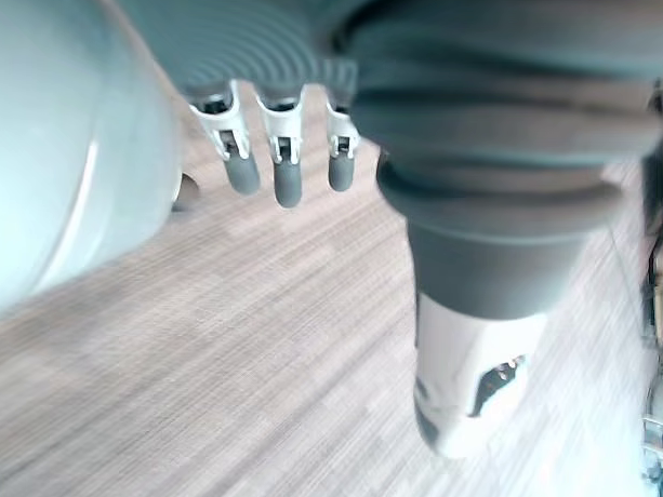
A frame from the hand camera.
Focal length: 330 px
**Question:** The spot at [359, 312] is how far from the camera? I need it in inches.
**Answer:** About 30.4 in from the camera.

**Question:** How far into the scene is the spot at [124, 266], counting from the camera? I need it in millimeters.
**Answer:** Depth: 507 mm.

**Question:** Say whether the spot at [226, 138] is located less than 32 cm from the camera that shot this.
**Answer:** yes

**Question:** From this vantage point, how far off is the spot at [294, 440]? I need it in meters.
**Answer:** That's 0.673 m.

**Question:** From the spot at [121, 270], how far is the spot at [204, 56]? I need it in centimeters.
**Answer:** They're about 52.1 cm apart.

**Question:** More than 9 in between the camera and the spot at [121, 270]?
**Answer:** yes

